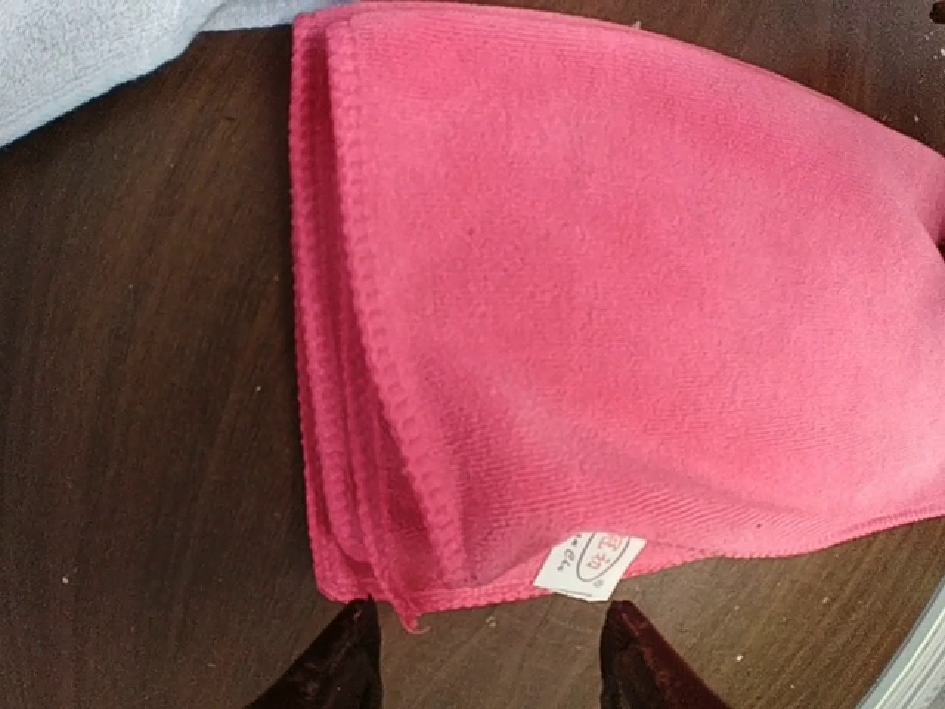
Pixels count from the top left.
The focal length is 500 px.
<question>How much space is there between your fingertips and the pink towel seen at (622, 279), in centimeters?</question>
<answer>8.3 centimeters</answer>
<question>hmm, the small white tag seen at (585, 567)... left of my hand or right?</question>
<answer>right</answer>
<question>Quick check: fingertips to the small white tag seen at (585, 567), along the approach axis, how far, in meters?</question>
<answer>0.032 meters</answer>
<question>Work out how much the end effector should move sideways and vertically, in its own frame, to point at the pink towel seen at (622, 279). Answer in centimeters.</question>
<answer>3.1 centimeters right, 5.9 centimeters up</answer>
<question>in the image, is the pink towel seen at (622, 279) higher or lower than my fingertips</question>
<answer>higher</answer>
